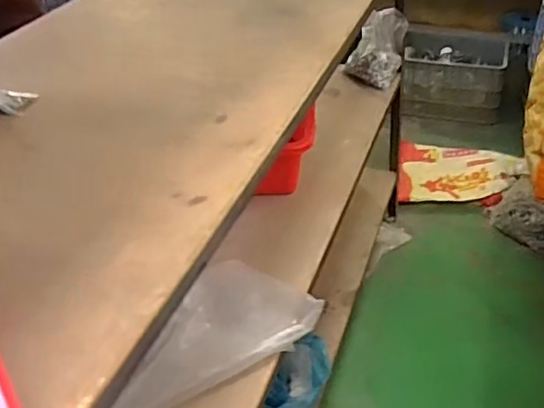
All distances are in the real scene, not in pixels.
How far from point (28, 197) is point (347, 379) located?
1.05 m

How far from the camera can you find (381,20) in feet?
5.63

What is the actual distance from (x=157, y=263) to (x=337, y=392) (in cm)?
101.2

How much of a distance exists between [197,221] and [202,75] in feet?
1.36

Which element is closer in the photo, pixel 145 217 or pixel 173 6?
pixel 145 217

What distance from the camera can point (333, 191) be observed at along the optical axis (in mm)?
1286

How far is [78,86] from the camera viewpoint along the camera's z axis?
3.216 ft

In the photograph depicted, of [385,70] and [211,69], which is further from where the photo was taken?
[385,70]

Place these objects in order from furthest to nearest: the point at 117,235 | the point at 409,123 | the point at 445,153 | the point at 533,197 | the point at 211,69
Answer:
the point at 409,123, the point at 445,153, the point at 533,197, the point at 211,69, the point at 117,235

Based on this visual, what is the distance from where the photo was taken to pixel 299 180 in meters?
1.31

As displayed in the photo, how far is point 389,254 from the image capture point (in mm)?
2008

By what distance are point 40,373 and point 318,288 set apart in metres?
1.11

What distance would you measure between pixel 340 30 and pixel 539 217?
1222 mm

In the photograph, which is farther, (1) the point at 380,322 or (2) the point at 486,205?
(2) the point at 486,205

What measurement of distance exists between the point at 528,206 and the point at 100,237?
170.6 centimetres

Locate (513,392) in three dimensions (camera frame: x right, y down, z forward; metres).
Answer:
(0.639, 0.501, 1.497)

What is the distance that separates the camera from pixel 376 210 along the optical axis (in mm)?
1812

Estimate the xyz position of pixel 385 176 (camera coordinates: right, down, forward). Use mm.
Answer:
(369, -89, 1874)

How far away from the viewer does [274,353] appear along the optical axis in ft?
3.13

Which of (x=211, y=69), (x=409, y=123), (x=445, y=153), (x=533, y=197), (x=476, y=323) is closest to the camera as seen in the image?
(x=211, y=69)

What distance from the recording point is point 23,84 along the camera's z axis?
0.98 metres

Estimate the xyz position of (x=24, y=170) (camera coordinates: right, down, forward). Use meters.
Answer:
(-0.312, -0.043, 0.788)

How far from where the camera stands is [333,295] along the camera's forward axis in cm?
158.1
